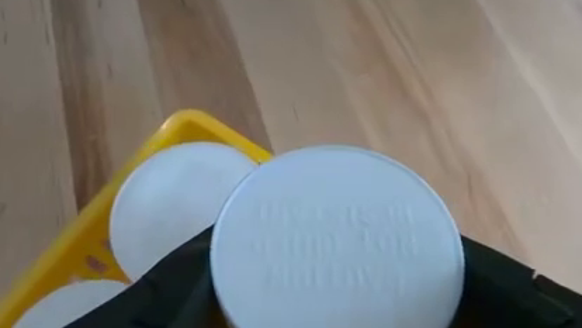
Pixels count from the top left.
How far is point (204, 203) from where the picture was taken? 12.1 centimetres
How far away does point (287, 48) sit from the point where this was shot? 22.9 centimetres
Could you check which is nearer to the camera, point (356, 249) or point (484, 131)? point (356, 249)
the depth at point (14, 83)? 21.2 centimetres
Is distance camera to point (3, 185) smaller than 40 centimetres? yep
Distance, point (287, 48) to point (3, 185)? 14.2 centimetres
From this vantage point, how far off is point (288, 169)? 8.7 centimetres
